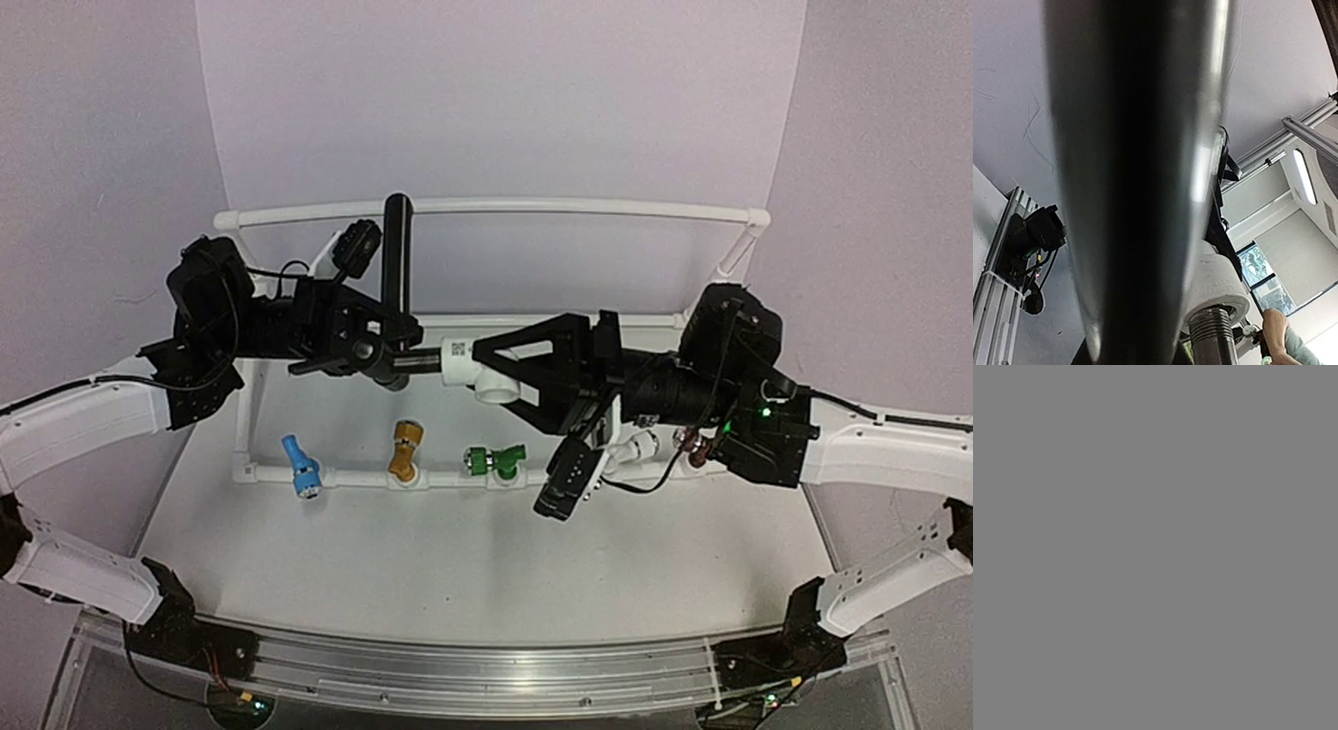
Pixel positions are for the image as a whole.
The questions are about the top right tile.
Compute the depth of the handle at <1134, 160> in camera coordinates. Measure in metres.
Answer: Maybe 0.03m.
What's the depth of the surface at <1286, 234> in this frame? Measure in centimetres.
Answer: Roughly 512cm.
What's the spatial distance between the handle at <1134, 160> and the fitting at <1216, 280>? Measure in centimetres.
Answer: I get 13cm.
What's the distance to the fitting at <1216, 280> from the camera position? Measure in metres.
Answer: 0.15m from the camera.
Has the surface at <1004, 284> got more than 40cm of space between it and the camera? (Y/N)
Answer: Y
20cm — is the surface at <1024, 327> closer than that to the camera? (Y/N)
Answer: N
